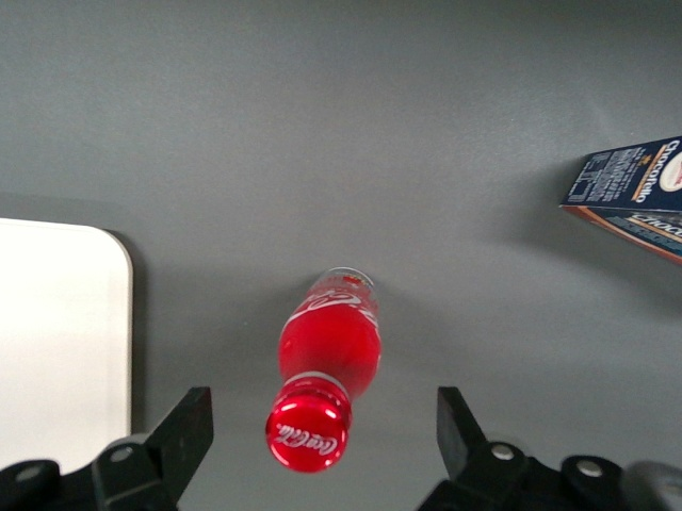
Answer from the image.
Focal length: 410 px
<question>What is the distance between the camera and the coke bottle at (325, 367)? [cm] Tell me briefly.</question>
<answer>In this image, the depth of the coke bottle at (325, 367) is roughly 16.0 cm.</answer>
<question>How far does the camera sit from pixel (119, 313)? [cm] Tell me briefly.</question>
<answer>The depth of pixel (119, 313) is 31.8 cm.</answer>
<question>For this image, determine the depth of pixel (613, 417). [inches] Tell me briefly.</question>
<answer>Looking through the camera, pixel (613, 417) is about 12.6 in away.</answer>
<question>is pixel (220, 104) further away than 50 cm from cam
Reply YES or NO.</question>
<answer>NO</answer>
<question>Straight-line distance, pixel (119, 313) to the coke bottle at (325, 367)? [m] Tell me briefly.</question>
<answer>The segment joining pixel (119, 313) and the coke bottle at (325, 367) has a length of 0.232 m.</answer>
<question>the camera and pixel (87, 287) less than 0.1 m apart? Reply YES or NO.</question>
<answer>NO</answer>
